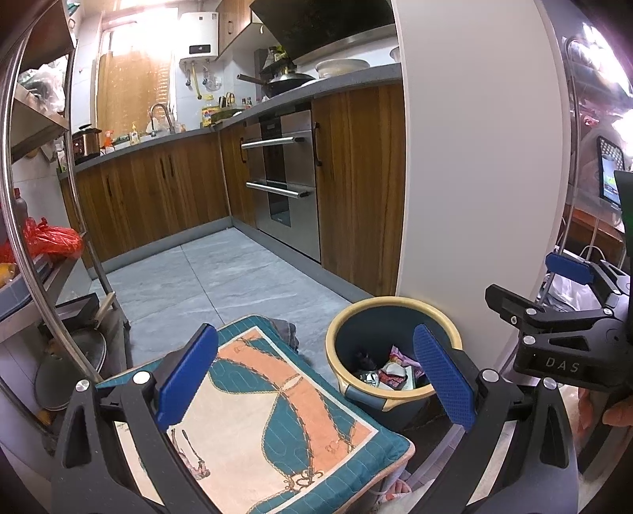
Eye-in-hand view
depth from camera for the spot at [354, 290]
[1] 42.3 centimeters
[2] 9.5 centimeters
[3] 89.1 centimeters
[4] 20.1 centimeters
3
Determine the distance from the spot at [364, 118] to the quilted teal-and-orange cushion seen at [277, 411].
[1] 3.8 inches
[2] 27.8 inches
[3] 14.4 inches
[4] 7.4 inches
2
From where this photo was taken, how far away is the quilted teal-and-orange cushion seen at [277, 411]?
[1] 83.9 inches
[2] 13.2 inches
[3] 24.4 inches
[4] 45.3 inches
2
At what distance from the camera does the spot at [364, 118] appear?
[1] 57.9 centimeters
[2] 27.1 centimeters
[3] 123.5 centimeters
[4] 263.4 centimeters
1
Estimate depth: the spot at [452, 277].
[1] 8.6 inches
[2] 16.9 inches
2
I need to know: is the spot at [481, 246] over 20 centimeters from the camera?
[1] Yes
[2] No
1
